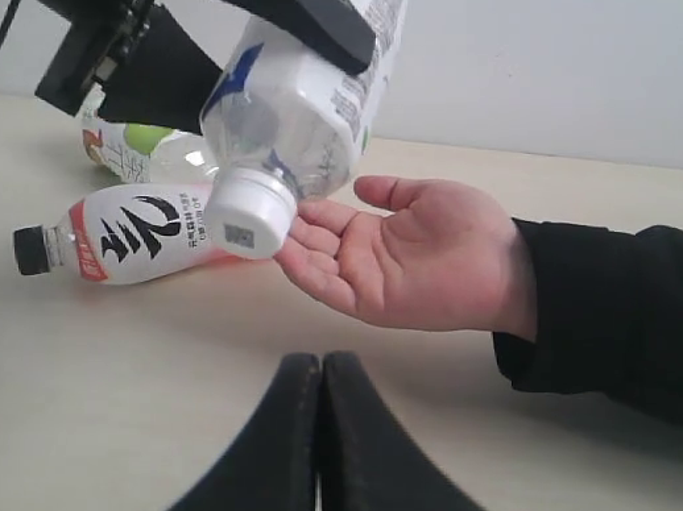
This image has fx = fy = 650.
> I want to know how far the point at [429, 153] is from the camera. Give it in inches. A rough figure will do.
26 inches
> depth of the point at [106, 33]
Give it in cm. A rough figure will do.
23 centimeters
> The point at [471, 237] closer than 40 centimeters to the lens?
yep
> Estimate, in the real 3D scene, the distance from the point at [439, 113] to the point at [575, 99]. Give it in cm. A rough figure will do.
13 centimeters
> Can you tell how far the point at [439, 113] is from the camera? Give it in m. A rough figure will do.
0.67 meters
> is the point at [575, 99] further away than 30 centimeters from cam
yep
